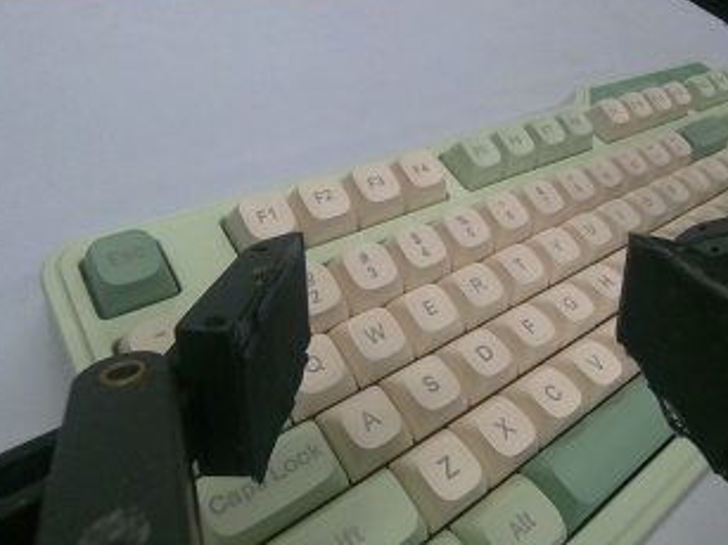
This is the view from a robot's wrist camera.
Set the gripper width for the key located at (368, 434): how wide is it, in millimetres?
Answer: 16 millimeters.
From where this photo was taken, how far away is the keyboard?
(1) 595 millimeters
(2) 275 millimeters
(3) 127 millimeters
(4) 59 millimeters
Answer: (3)
